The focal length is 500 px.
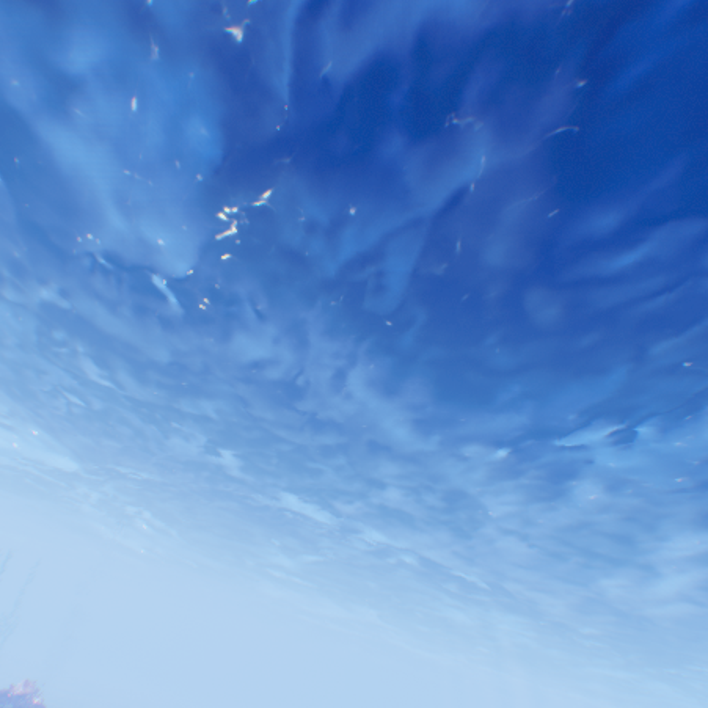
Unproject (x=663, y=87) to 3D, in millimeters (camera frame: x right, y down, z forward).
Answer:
(3544, -3027, 6249)

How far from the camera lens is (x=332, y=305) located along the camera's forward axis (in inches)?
425

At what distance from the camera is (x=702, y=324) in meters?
8.79

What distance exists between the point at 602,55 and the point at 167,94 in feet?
19.3

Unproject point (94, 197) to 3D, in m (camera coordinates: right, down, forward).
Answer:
(-5.08, -3.01, 9.96)

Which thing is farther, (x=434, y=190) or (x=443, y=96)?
(x=434, y=190)

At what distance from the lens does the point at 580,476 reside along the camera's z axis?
14000 millimetres

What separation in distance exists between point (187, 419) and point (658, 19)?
16.4 metres

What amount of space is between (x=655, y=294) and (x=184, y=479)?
2188cm

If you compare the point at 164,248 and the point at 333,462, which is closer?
the point at 164,248

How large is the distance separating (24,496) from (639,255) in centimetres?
4824

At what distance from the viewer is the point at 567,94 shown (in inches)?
258

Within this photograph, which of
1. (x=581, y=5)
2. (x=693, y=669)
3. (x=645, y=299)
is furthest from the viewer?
(x=693, y=669)

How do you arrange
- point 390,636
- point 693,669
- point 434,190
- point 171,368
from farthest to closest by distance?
point 390,636 > point 693,669 > point 171,368 > point 434,190

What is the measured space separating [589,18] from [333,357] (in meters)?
8.02

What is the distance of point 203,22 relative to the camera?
6913 mm

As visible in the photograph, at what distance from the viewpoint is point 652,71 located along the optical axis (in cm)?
616

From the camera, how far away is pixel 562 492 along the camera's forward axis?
1503cm

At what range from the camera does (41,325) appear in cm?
1486

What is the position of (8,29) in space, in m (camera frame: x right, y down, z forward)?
(-5.06, -4.70, 7.64)

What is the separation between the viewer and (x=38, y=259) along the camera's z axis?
1215 centimetres

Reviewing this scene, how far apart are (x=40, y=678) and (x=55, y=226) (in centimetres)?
4718

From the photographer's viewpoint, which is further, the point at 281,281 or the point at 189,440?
the point at 189,440
